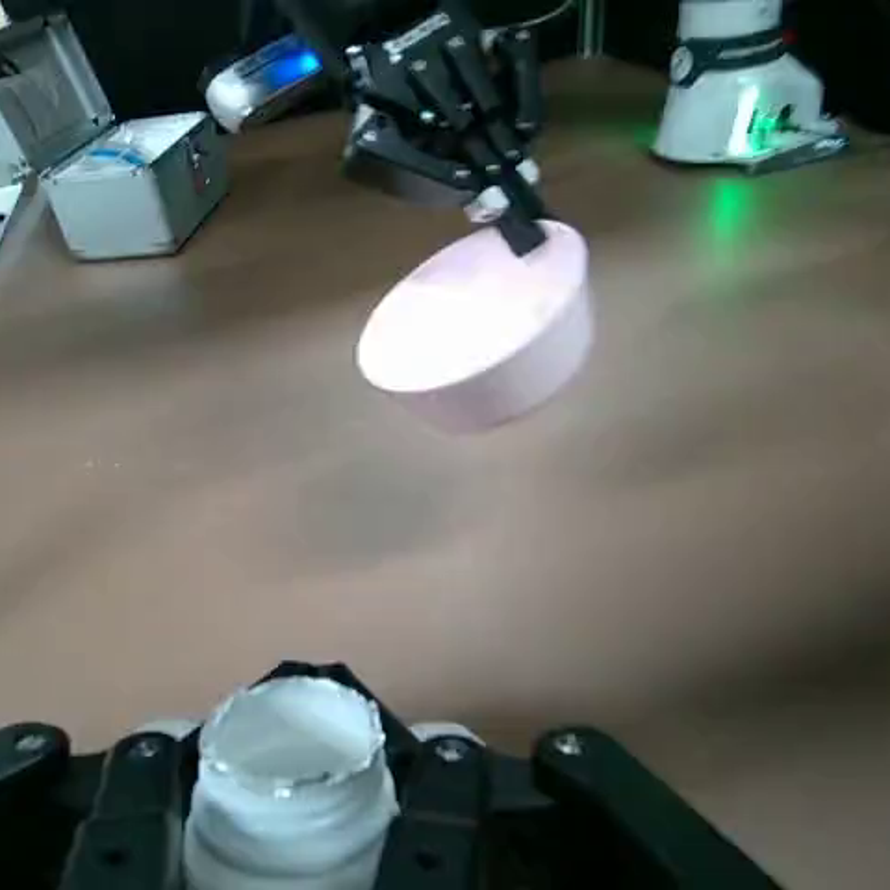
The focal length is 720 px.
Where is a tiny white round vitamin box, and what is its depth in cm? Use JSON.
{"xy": [288, 768], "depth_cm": 10.0}
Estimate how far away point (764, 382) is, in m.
0.567
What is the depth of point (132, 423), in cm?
66.3
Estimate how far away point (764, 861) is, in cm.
31.4
